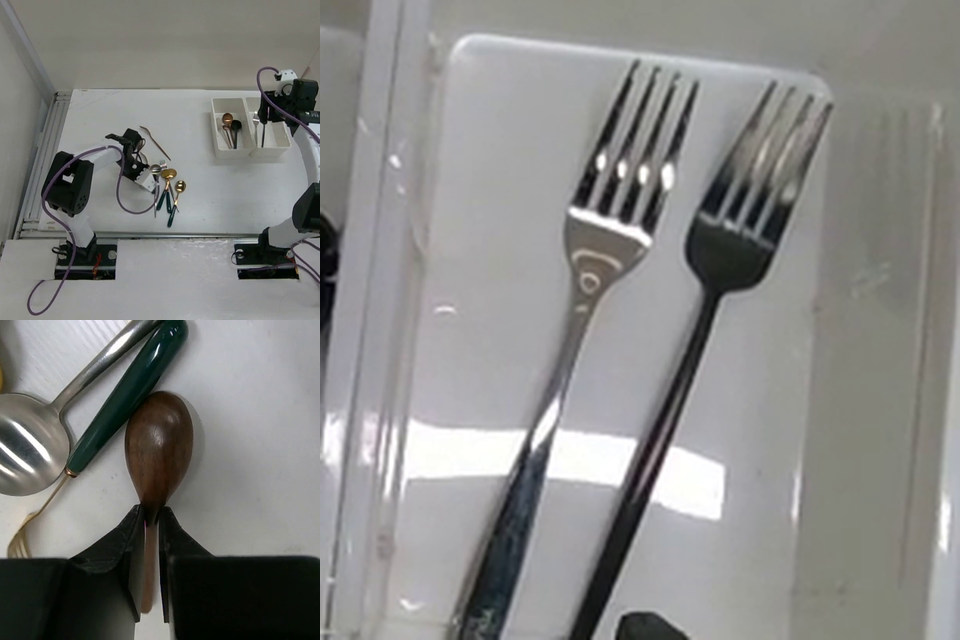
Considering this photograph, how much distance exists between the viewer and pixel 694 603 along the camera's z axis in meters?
0.367

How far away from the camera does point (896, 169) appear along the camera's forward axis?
1.169 feet

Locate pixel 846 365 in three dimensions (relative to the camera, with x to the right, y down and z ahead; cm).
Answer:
(5.7, 1.4, 36.7)

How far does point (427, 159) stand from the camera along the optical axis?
0.380 metres

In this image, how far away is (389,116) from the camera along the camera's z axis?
0.948 ft

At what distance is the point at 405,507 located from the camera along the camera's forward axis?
1.169 feet

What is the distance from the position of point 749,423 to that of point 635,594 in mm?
62

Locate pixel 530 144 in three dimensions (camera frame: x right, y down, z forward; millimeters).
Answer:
(-35, -53, 388)

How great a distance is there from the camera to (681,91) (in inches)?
15.61

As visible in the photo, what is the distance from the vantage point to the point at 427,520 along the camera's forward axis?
1.170 feet

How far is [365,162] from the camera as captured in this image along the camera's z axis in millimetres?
286

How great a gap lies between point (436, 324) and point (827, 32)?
0.465 feet

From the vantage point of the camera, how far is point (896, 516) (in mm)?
318

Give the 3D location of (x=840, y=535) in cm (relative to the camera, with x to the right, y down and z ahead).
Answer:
(5.4, 6.0, 35.0)
